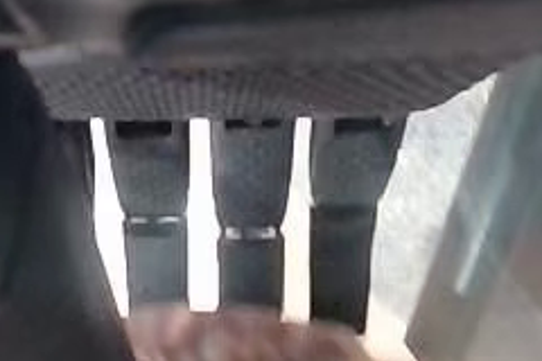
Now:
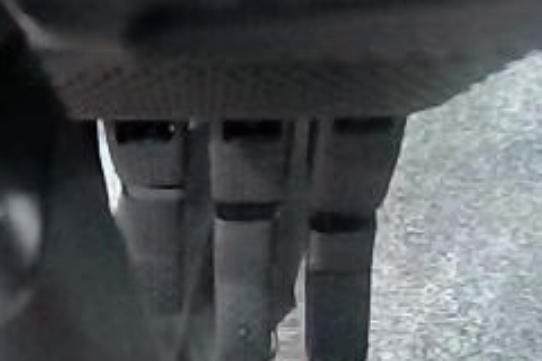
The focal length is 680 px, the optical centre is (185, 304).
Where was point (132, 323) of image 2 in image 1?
on the gripper
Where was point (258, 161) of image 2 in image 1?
moved
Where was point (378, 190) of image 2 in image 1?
on the gripper
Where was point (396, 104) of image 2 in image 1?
on the gripper
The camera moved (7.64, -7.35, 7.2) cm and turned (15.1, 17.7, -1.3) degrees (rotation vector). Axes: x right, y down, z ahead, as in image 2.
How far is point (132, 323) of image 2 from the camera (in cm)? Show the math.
In image 1: it moves with the camera, so can't triangulate
Depth by eye ≈ 8.5 cm
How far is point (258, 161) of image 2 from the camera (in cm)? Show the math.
In image 1: it moved, so can't triangulate
Depth by eye ≈ 13.1 cm
